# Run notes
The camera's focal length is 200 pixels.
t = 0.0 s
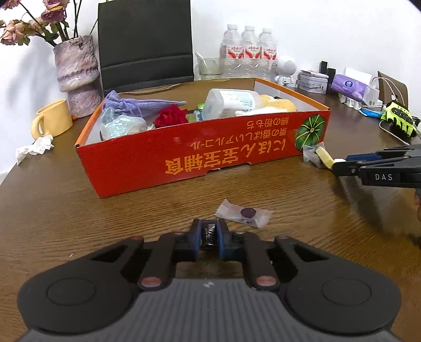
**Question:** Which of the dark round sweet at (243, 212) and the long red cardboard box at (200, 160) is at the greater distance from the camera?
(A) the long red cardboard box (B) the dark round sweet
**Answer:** (A) the long red cardboard box

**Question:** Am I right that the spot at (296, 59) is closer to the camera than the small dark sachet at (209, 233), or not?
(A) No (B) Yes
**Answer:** (A) No

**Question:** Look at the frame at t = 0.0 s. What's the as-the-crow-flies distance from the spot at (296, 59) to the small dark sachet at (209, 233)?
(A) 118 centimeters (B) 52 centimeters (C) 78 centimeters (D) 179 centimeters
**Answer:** (C) 78 centimeters

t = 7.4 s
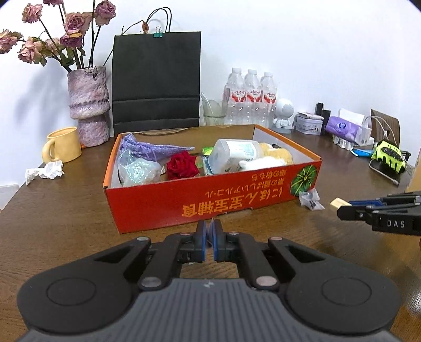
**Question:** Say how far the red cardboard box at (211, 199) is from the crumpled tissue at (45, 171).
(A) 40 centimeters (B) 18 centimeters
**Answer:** (A) 40 centimeters

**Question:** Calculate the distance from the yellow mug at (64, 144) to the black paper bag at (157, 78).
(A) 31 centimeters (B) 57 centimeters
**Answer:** (A) 31 centimeters

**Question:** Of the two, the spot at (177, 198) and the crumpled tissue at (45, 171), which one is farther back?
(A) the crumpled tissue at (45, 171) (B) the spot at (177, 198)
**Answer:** (A) the crumpled tissue at (45, 171)

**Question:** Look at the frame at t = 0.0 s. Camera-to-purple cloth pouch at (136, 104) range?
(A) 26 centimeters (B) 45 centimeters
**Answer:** (A) 26 centimeters

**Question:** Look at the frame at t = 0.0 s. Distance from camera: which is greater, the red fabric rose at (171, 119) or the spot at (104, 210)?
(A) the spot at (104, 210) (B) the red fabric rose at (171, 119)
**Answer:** (B) the red fabric rose at (171, 119)

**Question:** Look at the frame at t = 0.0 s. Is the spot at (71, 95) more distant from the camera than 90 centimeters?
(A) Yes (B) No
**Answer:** (B) No

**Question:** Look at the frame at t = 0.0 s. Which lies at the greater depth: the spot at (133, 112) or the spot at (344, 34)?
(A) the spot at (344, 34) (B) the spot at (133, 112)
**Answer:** (A) the spot at (344, 34)

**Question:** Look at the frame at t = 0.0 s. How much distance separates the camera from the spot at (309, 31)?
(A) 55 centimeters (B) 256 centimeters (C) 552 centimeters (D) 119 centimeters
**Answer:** (A) 55 centimeters

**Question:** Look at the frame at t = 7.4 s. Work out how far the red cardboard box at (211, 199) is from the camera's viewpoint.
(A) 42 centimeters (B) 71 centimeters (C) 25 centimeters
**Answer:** (C) 25 centimeters

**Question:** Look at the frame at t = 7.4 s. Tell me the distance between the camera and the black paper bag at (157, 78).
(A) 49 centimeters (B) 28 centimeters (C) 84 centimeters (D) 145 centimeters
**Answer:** (A) 49 centimeters

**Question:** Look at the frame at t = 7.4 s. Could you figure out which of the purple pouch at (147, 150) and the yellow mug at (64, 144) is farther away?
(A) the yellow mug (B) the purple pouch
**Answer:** (A) the yellow mug

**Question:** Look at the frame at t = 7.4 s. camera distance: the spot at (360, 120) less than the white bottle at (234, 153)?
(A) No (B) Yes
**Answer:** (A) No

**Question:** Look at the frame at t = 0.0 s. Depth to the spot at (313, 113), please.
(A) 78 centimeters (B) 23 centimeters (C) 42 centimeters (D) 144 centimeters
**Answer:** (B) 23 centimeters

